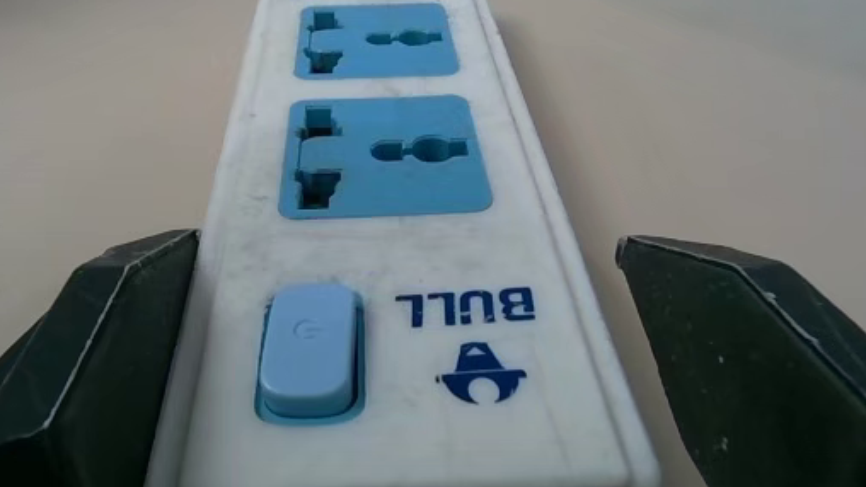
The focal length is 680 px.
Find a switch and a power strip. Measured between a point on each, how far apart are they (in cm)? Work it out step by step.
Switch: at (309, 346), depth: about 7.9 cm
Power strip: at (396, 360), depth: about 8.0 cm
Offset in the image plane: about 1.0 cm
Depth offset = 8.0 - 7.9 = 0.1 cm
Straight-line distance = sqrt(offset in the image plane^2 + depth offset^2) = sqrt(1.0^2 + 0.1^2) = 1.0 cm
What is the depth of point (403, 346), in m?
0.081
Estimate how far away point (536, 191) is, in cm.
10.3
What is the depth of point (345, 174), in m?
0.107
